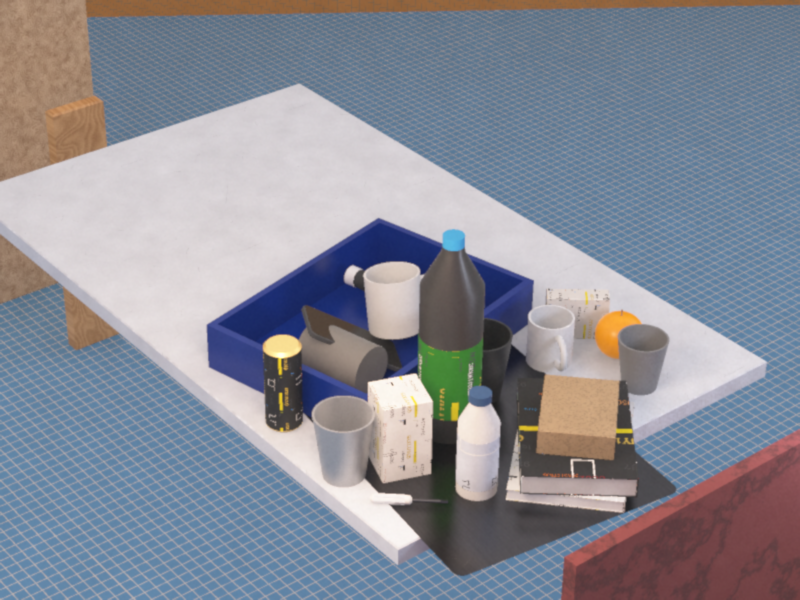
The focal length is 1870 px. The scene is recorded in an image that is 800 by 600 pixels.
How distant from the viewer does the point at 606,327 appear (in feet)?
9.025

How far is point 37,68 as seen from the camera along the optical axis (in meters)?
4.387

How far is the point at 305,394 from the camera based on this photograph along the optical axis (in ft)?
8.654

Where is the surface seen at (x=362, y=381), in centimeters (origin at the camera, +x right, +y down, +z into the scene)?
(-5.3, 11.6, 267.0)

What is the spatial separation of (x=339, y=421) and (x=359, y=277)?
15.92 inches

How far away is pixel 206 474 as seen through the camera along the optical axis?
405.5 cm

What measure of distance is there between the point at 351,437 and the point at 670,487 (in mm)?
439

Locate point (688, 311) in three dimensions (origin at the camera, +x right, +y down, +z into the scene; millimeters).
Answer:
(713, 28, 4627)

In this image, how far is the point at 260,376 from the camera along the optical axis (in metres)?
2.685

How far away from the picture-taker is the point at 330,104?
3.483 metres

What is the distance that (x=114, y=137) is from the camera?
17.625 feet

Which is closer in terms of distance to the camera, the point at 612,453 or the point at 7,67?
the point at 612,453

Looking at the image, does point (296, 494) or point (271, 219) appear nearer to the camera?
point (271, 219)

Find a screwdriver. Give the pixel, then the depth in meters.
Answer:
(401,499), 2.480 meters

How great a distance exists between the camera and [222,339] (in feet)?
8.871

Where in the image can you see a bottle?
(450,334)

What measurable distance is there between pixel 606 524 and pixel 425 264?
1.183 metres

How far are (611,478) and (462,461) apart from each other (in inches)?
7.76

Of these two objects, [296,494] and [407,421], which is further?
[296,494]
